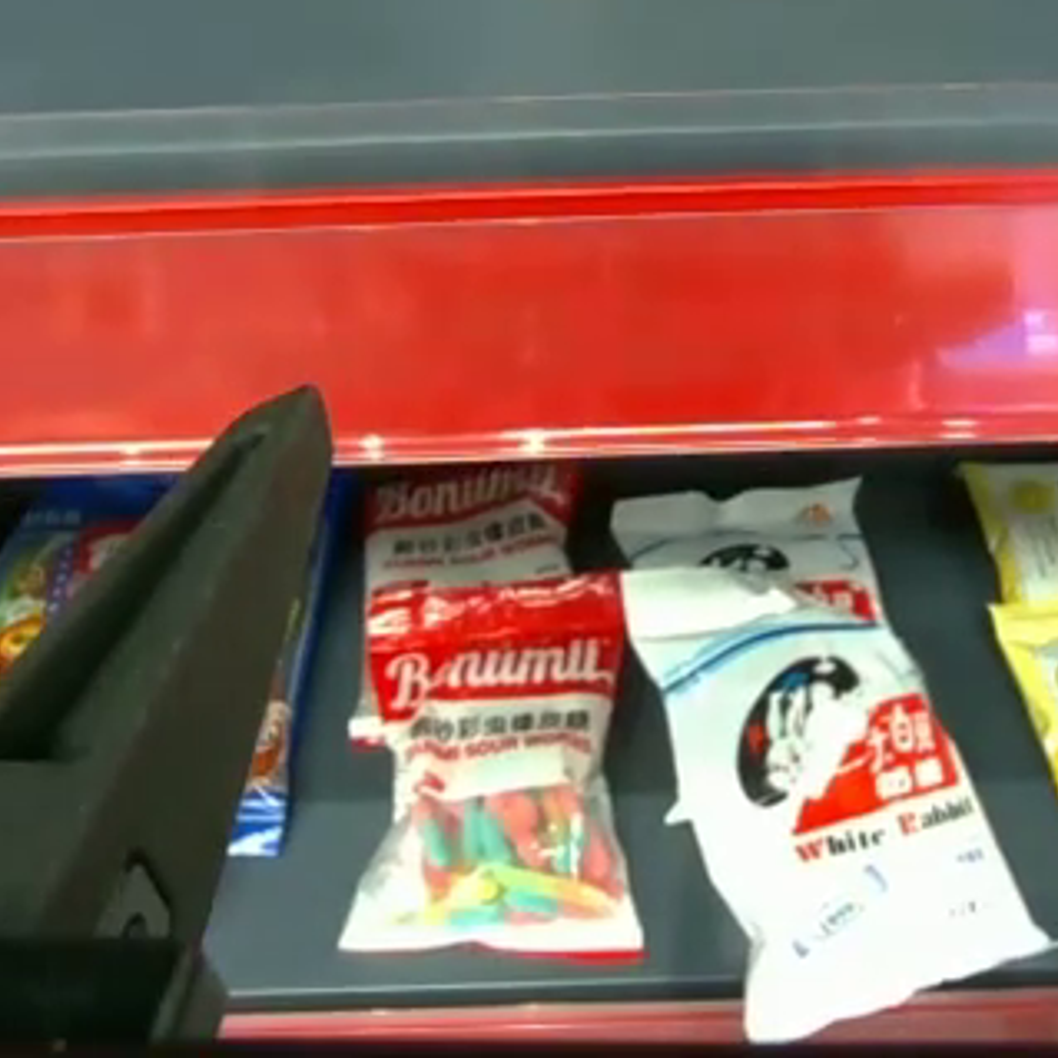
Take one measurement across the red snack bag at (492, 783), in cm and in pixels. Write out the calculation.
Actual size ≈ 16.2 cm
Edge pixels: (492, 588), (492, 946)
Size in the image = 946 − 588 = 358 px
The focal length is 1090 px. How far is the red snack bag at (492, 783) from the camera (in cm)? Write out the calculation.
Depth = focal length × actual size / size in the image = 1090 × 16.2 / 358 = 49.3 cm
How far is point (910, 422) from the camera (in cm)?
16.0
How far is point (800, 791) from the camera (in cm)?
46.7
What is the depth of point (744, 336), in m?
0.15
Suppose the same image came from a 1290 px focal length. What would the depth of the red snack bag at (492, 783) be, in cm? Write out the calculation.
Depth = focal length × actual size / size in the image = 1290 × 16.2 / 358 = 58.4 cm
